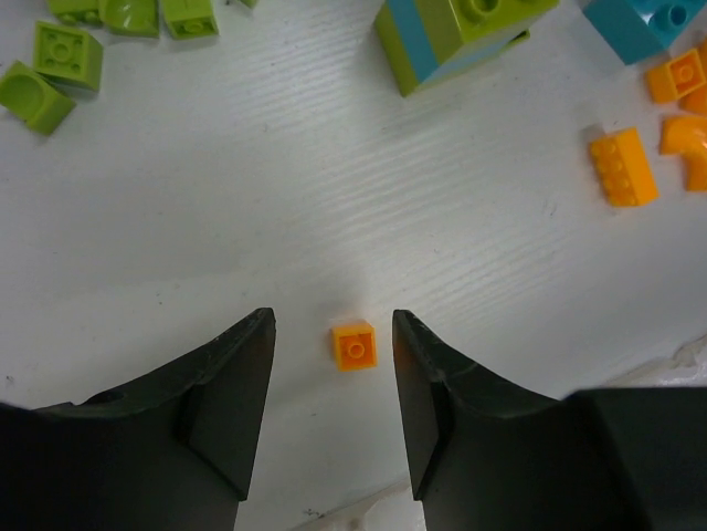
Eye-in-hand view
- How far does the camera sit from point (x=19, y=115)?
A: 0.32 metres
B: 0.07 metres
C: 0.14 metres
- C
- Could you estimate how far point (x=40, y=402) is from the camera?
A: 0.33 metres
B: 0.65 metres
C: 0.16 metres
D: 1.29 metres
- C
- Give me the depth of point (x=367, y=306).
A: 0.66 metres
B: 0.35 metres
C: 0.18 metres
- C
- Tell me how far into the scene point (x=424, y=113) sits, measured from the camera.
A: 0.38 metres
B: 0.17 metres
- B
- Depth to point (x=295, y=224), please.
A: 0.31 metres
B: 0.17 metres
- B
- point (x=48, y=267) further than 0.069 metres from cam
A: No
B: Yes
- B
